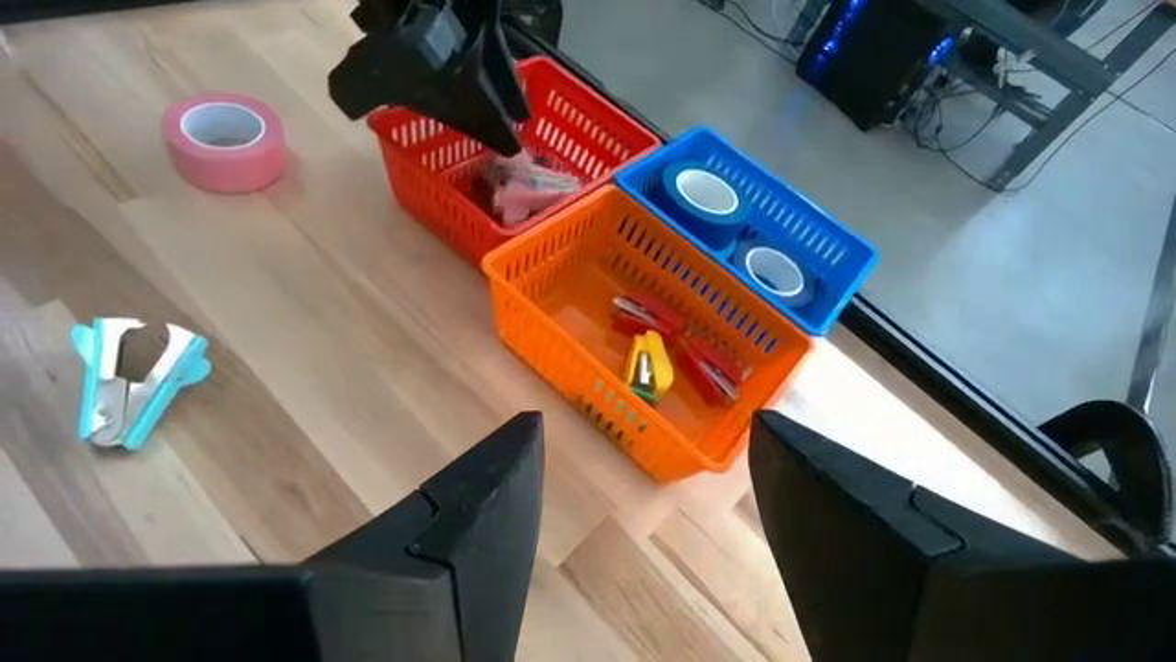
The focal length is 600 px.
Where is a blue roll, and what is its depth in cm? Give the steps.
Pixel: (704, 205)
Opposite edges: (661, 172), (739, 231)
Size in pixels = sqrt((739 - 661)^2 + (231 - 172)^2) = 98 px
Real size ≈ 6.2 cm
Depth = focal length * real size / size in pixels = 600 * 6.2 / 98 = 38.0 cm
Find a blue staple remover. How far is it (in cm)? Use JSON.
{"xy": [124, 405], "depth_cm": 24.5}
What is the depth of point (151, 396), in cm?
24.8
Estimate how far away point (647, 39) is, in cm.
255.5
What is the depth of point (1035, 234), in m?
2.48
